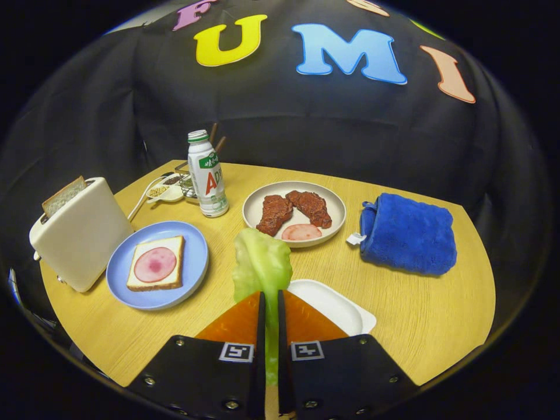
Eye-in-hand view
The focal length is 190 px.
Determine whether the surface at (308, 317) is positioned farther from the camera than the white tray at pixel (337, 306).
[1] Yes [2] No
2
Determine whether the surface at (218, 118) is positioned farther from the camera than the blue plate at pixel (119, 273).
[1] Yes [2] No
1
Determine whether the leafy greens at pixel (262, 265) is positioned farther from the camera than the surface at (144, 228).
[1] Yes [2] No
2
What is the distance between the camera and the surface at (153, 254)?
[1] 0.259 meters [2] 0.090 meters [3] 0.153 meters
1
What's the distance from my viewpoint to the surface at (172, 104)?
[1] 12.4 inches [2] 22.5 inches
2
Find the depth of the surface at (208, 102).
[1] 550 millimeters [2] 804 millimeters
1
